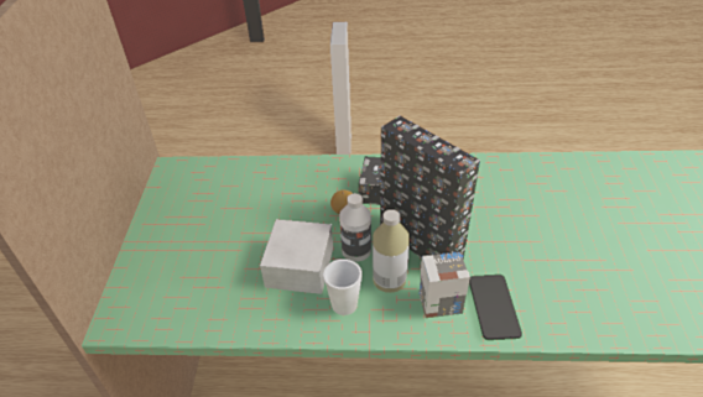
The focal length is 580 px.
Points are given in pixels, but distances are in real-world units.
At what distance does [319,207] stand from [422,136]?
38.1cm

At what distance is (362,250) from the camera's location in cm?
125.5

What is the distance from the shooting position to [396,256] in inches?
44.67

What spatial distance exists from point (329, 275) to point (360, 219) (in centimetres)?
13.6

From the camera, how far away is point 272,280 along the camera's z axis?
1206mm

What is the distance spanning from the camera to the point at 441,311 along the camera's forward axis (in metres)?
1.150

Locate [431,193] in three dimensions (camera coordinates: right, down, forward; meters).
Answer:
(0.154, -0.009, 1.135)

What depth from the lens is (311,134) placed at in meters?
2.808

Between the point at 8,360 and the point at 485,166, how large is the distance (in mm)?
1707

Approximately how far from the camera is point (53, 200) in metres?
1.048

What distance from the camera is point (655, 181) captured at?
4.716 ft

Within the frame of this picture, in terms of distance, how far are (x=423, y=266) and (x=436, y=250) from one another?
0.355 feet

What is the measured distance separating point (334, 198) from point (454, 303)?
1.262 ft

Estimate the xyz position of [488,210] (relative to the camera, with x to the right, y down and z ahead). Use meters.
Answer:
(0.321, 0.030, 1.380)

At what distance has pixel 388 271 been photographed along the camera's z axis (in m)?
1.164

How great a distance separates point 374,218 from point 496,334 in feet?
1.321

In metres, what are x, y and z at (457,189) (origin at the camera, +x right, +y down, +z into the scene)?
(0.193, -0.015, 1.071)

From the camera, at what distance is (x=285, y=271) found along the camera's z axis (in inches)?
46.41
